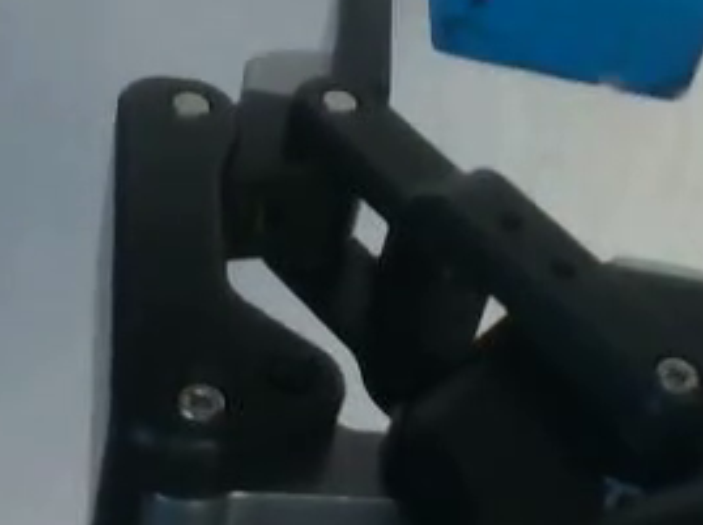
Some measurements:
1. Estimate the distance between the camera and the spot at pixel (x=591, y=233). Report lengths in mm. Roughly is fine. Use a full sentence.
The spot at pixel (x=591, y=233) is at a depth of 440 mm.
2. Estimate the distance between the camera and the spot at pixel (x=490, y=139). Report lengths in mm. Roughly is fine. Use a full sentence.
The spot at pixel (x=490, y=139) is at a depth of 422 mm.
3. Estimate the distance between the camera and the spot at pixel (x=696, y=100). Report lengths in mm. Roughly is fine. Use a full sentence.
The spot at pixel (x=696, y=100) is at a depth of 414 mm.
